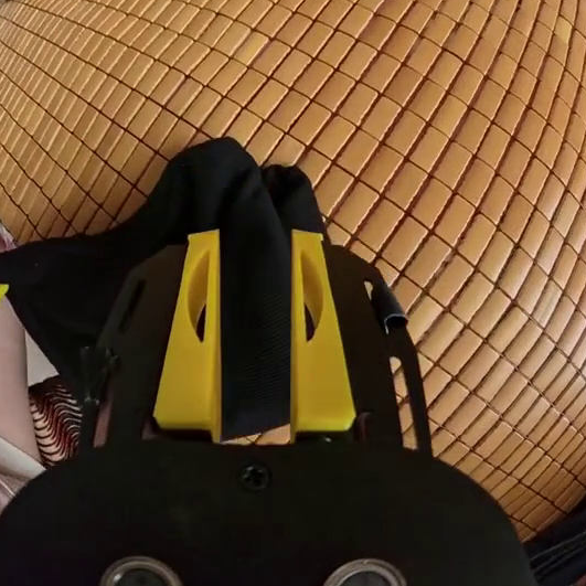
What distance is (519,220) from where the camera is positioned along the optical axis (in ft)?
0.846

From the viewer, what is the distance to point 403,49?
25.0 cm

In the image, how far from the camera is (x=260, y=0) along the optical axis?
255 millimetres

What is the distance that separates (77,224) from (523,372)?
52.6cm

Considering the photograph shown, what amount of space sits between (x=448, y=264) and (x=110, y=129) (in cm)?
39.6

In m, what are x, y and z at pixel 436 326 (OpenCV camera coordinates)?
(0.135, 0.035, 0.280)

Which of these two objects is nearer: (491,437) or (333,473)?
(333,473)

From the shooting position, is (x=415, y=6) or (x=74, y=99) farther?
(x=74, y=99)

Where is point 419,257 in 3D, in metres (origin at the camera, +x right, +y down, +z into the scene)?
(0.117, -0.029, 0.273)

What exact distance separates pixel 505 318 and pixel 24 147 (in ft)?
2.123

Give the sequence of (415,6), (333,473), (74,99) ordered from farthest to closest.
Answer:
(74,99) > (415,6) > (333,473)

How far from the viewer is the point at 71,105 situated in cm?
29.3

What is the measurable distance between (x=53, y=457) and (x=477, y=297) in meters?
0.666

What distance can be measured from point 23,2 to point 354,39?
26.53 inches

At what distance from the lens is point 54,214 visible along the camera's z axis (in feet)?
1.027

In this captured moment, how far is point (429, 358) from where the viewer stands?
11.24 inches

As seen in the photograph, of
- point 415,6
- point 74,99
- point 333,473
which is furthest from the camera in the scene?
point 74,99

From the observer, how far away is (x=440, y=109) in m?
0.256

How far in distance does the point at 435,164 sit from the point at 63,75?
0.498 meters

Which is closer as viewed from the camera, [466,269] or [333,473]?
[333,473]

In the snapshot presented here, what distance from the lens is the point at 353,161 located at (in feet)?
0.892

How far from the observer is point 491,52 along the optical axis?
9.16 inches

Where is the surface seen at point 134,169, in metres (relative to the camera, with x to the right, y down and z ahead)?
(-0.175, -0.132, 0.293)
